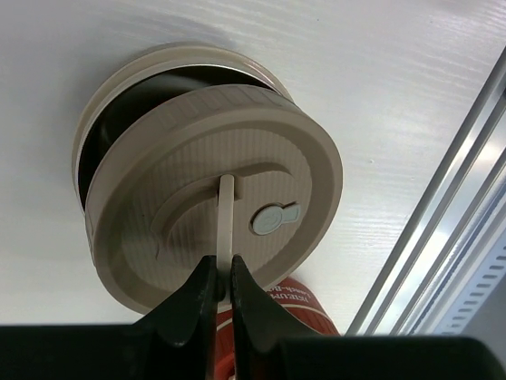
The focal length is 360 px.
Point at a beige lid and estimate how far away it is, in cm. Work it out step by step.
Position in the image: (152, 199)
Edges: (86, 218), (340, 165)
Size in pixels = √((340 - 86)² + (218 - 165)²) = 259 px
Real size ≈ 10.4 cm
Depth = focal length × real size / size in pixels = 360 × 10.4 / 259 = 14.5 cm
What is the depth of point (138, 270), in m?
0.155
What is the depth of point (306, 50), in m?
0.192
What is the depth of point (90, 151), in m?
0.148
